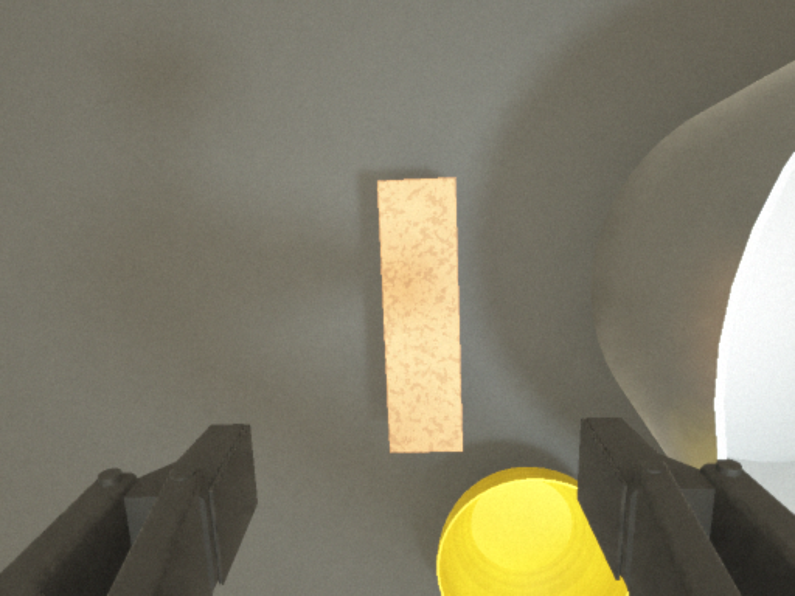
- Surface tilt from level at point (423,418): 0 deg
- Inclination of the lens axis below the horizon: 80 deg
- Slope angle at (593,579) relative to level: 64 deg
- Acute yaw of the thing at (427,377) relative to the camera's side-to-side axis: 88 deg
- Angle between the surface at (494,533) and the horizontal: 0 deg
